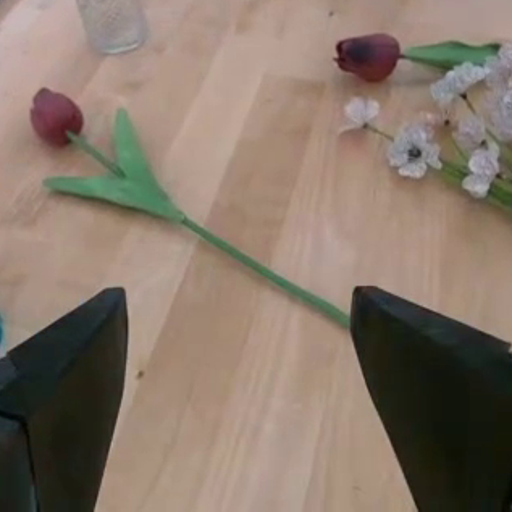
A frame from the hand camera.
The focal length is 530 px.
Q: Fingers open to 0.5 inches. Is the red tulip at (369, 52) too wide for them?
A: yep
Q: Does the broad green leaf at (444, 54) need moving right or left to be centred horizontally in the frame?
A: left
